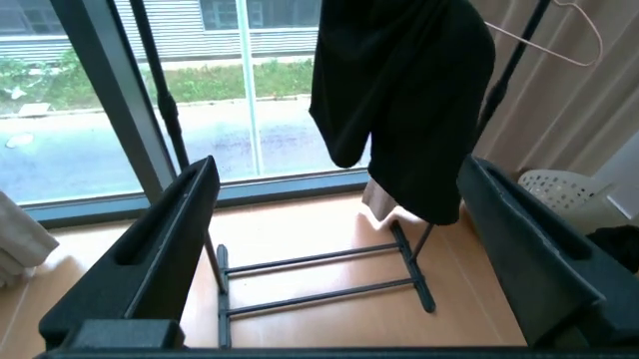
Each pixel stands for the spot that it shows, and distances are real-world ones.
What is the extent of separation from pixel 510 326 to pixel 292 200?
1.070 meters

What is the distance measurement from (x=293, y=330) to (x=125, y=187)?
1061 mm

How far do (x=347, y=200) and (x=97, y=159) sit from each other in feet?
3.851

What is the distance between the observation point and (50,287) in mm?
1377

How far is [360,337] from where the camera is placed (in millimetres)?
1192

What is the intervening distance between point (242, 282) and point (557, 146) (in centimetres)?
135.0

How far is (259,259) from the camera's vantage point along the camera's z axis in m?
1.411

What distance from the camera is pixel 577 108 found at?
1.093 meters

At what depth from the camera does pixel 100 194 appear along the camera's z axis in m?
1.591

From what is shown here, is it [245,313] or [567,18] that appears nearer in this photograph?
[567,18]

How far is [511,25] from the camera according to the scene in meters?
0.925

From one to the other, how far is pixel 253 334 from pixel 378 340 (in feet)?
1.517

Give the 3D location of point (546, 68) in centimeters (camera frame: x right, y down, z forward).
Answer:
(72.7, -35.0, 100.2)

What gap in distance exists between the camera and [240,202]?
160.9cm

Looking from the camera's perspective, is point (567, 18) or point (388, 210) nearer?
point (567, 18)

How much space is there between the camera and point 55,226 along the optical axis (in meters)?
1.574

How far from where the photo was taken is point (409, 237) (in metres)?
1.505

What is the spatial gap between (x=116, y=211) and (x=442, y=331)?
1565 mm

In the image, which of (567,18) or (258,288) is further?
(258,288)

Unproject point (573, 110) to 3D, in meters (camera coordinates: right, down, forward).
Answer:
(0.890, -0.240, 1.098)

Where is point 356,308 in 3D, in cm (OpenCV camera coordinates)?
(16.8, 50.4, 126.8)
